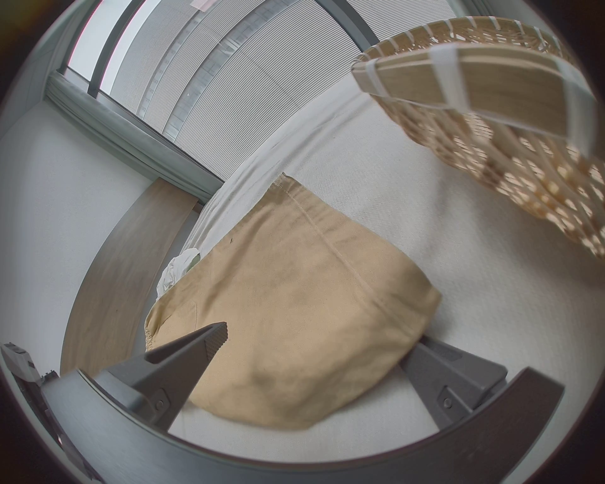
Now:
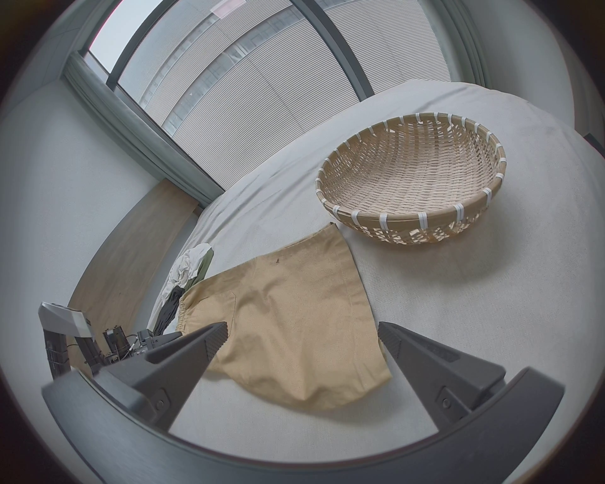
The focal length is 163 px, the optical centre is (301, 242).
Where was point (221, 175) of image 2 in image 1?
[222, 168]
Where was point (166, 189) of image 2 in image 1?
[161, 189]
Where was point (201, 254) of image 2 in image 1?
[186, 262]
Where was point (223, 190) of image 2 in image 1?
[223, 182]
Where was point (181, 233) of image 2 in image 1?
[181, 236]
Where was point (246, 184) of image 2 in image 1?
[243, 169]
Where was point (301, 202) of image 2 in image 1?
[312, 168]
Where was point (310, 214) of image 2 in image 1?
[334, 182]
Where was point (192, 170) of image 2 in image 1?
[186, 165]
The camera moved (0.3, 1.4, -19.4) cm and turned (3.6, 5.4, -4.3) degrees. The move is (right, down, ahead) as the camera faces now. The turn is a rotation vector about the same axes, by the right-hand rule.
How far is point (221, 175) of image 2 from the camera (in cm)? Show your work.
Same point in image 1: (222, 168)
Lens distortion: too large to triangulate
Estimated depth ~ 126.7 cm
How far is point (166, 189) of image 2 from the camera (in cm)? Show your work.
Same point in image 1: (161, 189)
Lens distortion: too large to triangulate
Estimated depth ~ 108.9 cm
